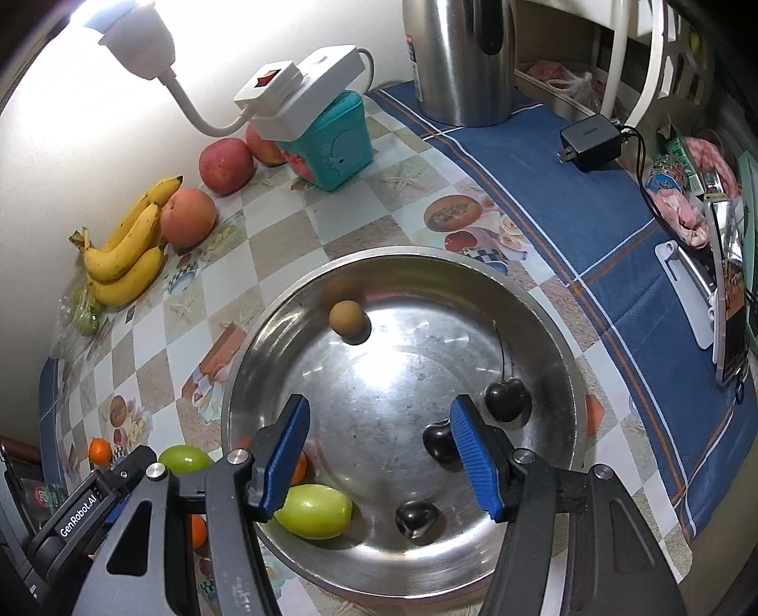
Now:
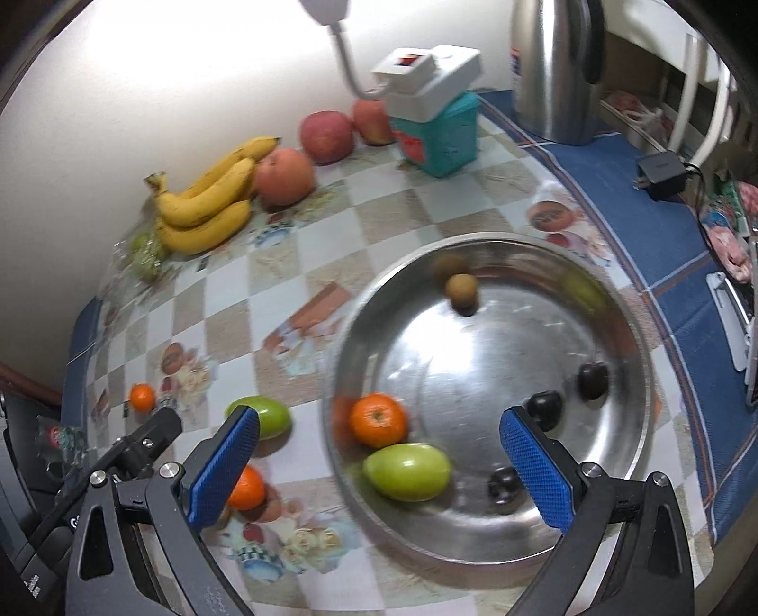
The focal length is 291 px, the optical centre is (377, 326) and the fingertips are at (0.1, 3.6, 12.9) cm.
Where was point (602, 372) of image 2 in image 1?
[516, 390]
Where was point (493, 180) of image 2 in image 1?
[388, 183]
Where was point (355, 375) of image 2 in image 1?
[252, 418]
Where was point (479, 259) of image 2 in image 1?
[365, 280]
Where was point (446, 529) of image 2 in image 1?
[363, 563]
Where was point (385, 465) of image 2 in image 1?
[287, 506]
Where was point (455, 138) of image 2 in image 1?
[337, 147]
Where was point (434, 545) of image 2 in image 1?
[353, 579]
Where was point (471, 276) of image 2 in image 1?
[354, 302]
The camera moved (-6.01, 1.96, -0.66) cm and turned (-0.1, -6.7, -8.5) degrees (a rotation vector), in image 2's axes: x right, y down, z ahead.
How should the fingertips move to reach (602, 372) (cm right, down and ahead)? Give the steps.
In image 1: (516, 390)
Lens distortion: too large to triangulate
Estimated depth ≈ 15.1 cm
Right of the camera ≈ 15.1 cm
Down from the camera ≈ 3.1 cm
From the fingertips = (right, down, depth) - fingertips = (15.1, 3.1, 15.1) - (0.1, 3.6, 12.9) = (15.0, -0.5, 2.2) cm
Would closing now pinch that exact spot? no
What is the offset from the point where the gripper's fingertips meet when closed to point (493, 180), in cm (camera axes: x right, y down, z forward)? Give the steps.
In image 1: (388, 183)
Lens distortion: too large to triangulate
Estimated depth ≈ 25.8 cm
Right of the camera ≈ 12.1 cm
Down from the camera ≈ -15.1 cm
From the fingertips = (right, down, depth) - fingertips = (12.1, -15.1, 25.8) - (0.1, 3.6, 12.9) = (12.0, -18.7, 12.9) cm
Would closing now pinch that exact spot? no
